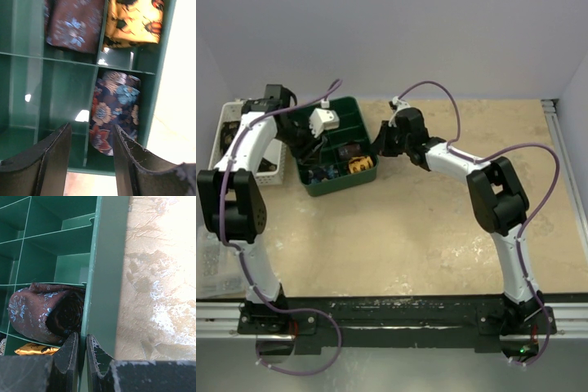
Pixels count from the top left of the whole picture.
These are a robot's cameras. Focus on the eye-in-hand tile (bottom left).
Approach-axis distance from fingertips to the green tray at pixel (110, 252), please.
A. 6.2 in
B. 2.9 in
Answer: B. 2.9 in
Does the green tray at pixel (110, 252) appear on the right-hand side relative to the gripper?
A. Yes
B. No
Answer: A. Yes
